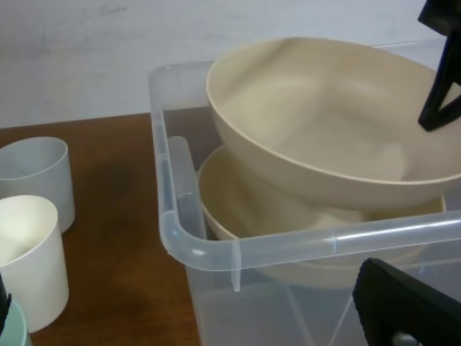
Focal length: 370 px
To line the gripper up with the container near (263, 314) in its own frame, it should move 4cm to the right and 9cm down.
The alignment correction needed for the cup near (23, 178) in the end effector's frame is 14cm to the left and 9cm down.
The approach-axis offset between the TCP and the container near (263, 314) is 7cm.
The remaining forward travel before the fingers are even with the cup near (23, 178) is 20cm.
